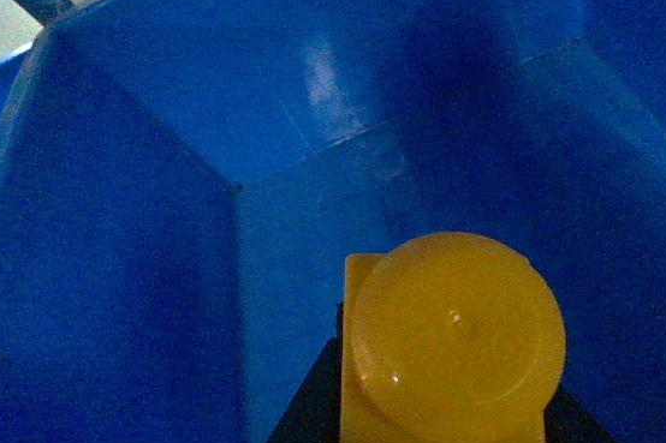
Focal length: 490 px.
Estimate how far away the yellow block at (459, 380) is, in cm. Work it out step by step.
Physical size ≈ 3.1 cm
Edge pixels: (342, 378), (558, 383)
Apparent size = √((558 - 342)² + (383 - 378)²) = 216 px
Distance = focal length × physical size / apparent size = 490 × 3.1 / 216 = 7.0 cm
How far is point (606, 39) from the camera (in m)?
0.330
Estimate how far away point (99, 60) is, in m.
0.313
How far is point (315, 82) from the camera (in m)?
0.355
